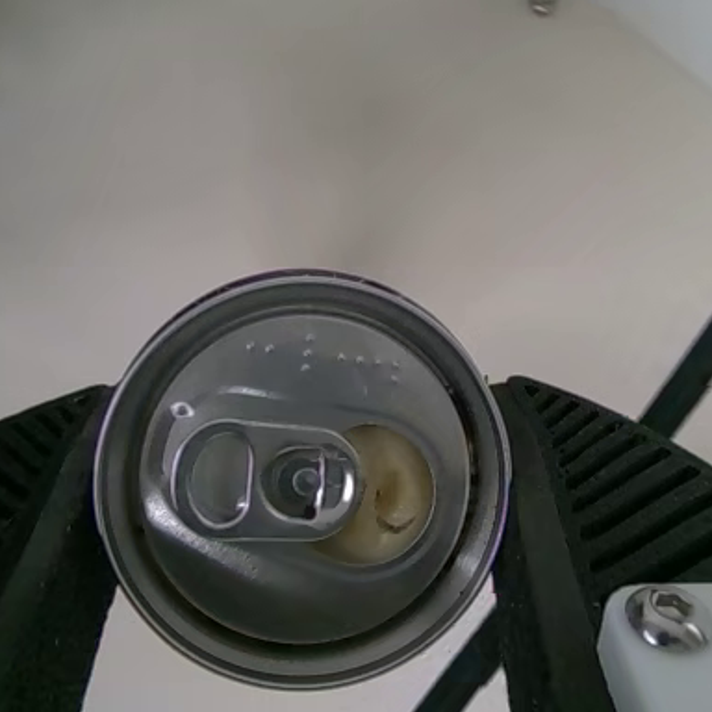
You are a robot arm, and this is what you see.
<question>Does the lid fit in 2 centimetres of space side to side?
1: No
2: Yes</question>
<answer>1: No</answer>
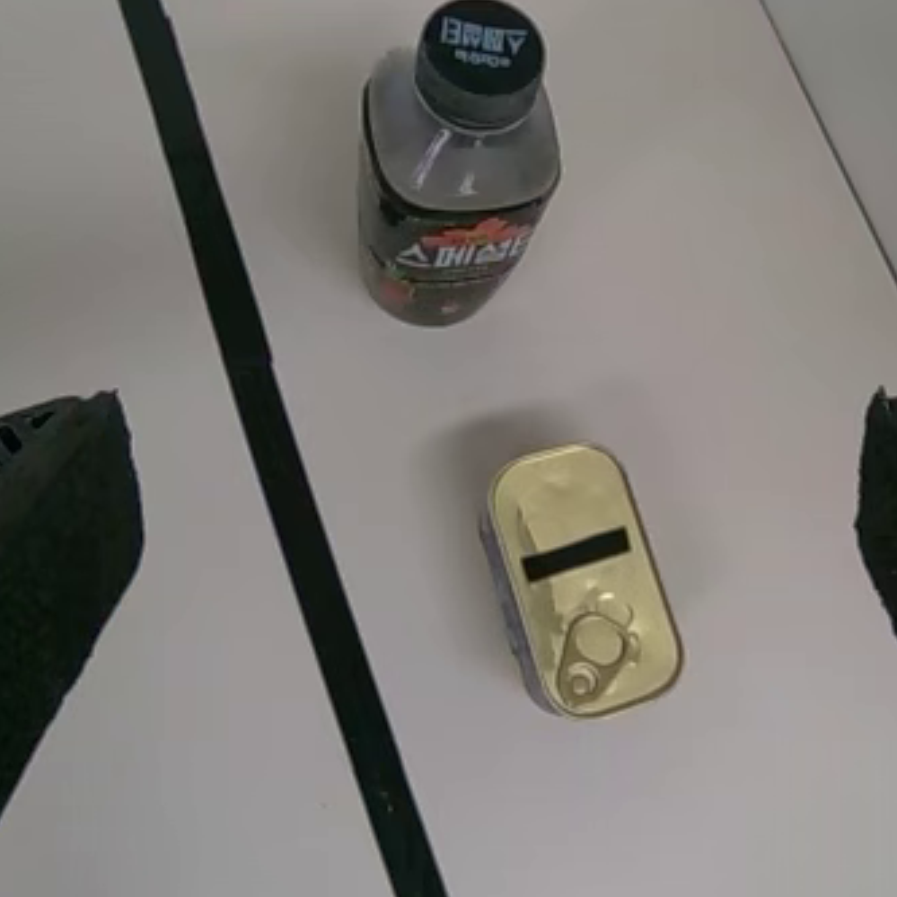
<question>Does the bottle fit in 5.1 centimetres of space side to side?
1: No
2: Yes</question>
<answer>1: No</answer>
